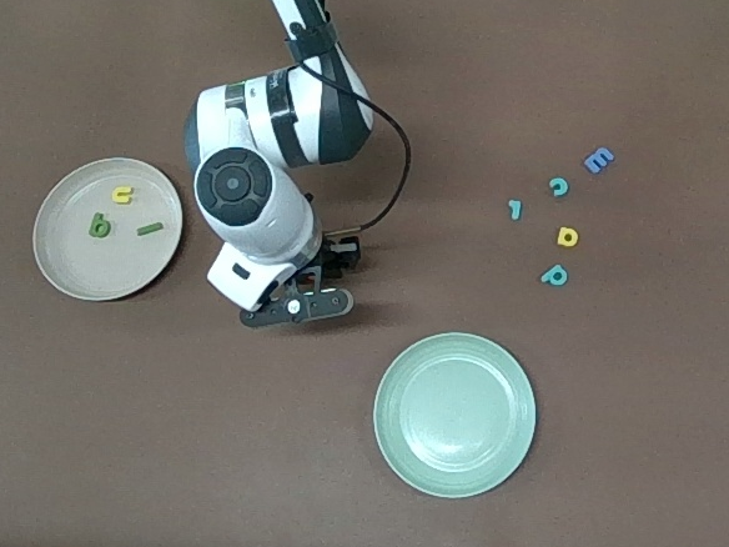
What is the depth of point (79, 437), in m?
1.023
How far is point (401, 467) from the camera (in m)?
0.997
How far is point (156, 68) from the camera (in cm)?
119.3
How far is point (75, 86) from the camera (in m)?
1.183
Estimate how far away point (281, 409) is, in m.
1.033
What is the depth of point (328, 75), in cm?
78.5
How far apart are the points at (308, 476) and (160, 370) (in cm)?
23.8
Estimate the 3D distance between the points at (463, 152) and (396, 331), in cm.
26.8
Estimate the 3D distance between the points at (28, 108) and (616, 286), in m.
0.874
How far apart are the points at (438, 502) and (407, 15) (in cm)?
69.2
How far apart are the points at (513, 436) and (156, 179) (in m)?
0.594
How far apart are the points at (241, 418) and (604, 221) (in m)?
0.542
